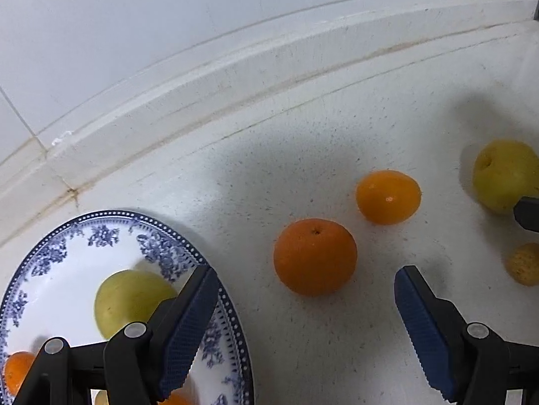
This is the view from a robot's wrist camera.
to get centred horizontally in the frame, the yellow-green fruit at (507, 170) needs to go left.
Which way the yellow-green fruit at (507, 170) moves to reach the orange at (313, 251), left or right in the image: left.
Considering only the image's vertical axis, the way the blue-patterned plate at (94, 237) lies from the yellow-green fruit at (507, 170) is down.
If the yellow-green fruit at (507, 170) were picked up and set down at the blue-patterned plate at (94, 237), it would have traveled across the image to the left.
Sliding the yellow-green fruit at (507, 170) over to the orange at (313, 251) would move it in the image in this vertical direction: down.
